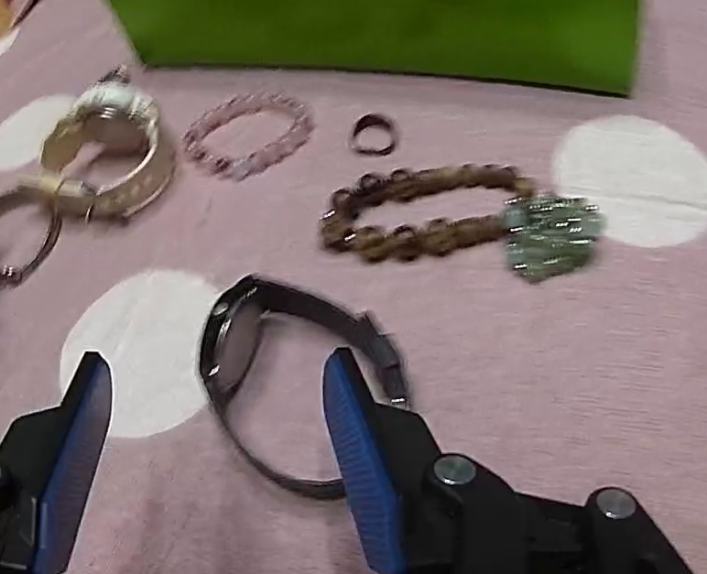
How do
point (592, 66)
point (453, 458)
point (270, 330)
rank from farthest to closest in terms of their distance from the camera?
1. point (592, 66)
2. point (270, 330)
3. point (453, 458)

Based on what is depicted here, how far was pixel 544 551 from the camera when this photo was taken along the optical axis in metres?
0.08

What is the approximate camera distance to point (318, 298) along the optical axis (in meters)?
0.18

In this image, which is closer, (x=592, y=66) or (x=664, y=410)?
(x=664, y=410)

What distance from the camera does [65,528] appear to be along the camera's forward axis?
0.250ft

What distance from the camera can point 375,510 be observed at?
0.276 feet

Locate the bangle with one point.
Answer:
(51, 235)

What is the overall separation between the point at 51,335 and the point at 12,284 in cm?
4.4

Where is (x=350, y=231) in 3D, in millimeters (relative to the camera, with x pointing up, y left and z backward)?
(20, 1, -203)

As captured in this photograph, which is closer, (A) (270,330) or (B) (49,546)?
(B) (49,546)

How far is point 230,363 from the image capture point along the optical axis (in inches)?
7.13

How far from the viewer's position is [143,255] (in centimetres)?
21.9

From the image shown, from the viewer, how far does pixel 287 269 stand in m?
0.20

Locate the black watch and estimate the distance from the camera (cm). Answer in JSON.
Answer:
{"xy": [226, 336], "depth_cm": 18.2}

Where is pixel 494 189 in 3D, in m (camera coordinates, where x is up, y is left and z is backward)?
(0.035, -0.055, -0.208)

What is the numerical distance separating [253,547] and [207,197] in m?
0.14

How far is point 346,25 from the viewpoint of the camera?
0.24 m

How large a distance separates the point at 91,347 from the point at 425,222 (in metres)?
0.13

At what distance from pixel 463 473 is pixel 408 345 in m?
0.10
